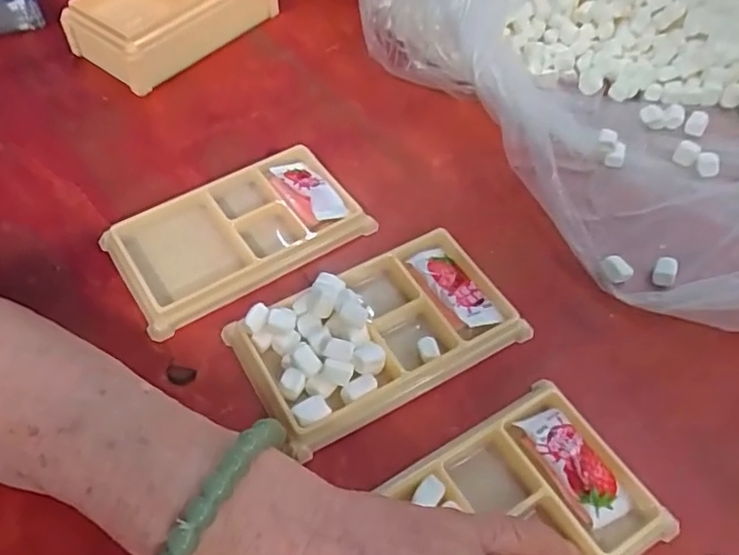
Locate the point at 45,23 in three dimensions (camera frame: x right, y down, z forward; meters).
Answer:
(-0.249, -0.195, 0.451)

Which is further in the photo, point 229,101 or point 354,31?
point 354,31

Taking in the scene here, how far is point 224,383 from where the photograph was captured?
0.993 feet

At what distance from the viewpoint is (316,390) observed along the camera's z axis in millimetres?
286

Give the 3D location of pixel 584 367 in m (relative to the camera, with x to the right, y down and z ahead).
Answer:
(0.108, 0.045, 0.313)

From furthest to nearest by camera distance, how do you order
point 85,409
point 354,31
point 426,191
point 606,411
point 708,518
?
point 354,31 > point 426,191 > point 606,411 > point 708,518 > point 85,409

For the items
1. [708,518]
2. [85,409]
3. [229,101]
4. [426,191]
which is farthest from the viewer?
[229,101]

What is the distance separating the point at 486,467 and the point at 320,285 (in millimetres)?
115

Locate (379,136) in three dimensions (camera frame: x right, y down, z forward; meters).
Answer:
(0.006, -0.094, 0.405)

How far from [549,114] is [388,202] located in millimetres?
122

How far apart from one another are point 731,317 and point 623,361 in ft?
0.193

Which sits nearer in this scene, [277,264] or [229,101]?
[277,264]

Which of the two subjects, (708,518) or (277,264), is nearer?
(708,518)

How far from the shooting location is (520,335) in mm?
315

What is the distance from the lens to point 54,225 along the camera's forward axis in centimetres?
34.6

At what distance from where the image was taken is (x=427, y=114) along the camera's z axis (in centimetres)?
42.0

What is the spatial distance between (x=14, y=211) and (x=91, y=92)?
0.365 feet

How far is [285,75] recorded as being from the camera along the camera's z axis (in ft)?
1.427

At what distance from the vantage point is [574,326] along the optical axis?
1.066 feet

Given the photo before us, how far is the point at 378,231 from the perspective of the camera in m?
0.353

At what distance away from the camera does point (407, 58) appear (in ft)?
1.356

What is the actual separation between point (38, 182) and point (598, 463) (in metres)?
0.349

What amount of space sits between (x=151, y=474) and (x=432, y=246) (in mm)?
195
